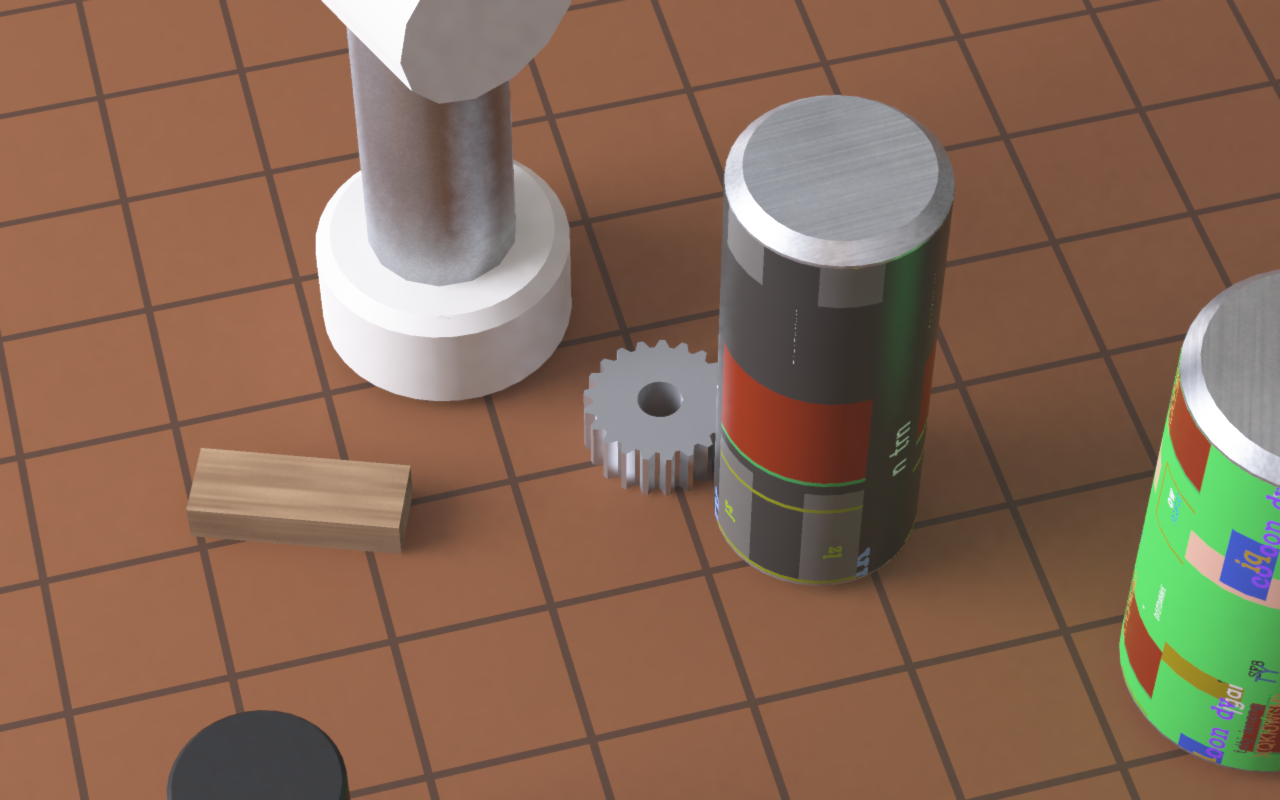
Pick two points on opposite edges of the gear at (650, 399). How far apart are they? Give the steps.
Physical span ~ 4.0 cm
Endpoints: (647, 494), (652, 348)
Span in the image = sqrt((652 - 647)**2 + (494 - 348)**2) = 146 px
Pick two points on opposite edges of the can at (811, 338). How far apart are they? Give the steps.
Physical span ~ 5.2 cm
Endpoints: (719, 332), (935, 348)
Span in the image = sqrt((935 - 719)**2 + (348 - 332)**2) = 217 px
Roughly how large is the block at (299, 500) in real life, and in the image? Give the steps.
Physical span ~ 5.7 cm
Endpoints: (191, 491), (408, 510)
Span in the image = sqrt((408 - 191)**2 + (510 - 491)**2) = 218 px
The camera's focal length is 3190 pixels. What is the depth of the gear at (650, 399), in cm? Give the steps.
Depth = focal length * physical span / span in the image = 3190 * 4.0 / 146 = 87.4 cm
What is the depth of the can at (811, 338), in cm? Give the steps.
Depth = focal length * physical span / span in the image = 3190 * 5.2 / 217 = 76.4 cm
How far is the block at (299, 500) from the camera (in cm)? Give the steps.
Depth = focal length * physical span / span in the image = 3190 * 5.7 / 218 = 83.4 cm
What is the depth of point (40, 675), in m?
0.805
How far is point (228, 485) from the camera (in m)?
0.827
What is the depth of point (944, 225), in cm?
72.9
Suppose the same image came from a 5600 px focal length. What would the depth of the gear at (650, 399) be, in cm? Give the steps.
Depth = focal length * physical span / span in the image = 5600 * 4.0 / 146 = 153.4 cm
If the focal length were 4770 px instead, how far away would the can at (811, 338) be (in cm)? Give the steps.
Depth = focal length * physical span / span in the image = 4770 * 5.2 / 217 = 114.3 cm
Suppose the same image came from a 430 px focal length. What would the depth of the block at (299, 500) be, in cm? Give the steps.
Depth = focal length * physical span / span in the image = 430 * 5.7 / 218 = 11.2 cm
